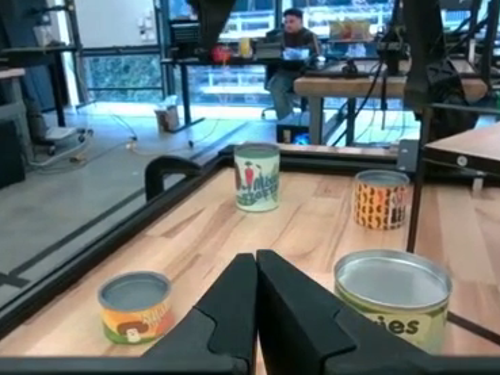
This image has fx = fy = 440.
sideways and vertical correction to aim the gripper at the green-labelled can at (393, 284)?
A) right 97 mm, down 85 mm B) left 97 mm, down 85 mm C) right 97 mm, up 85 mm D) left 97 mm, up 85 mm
A) right 97 mm, down 85 mm
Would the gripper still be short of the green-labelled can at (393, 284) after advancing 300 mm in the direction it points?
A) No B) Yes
A) No
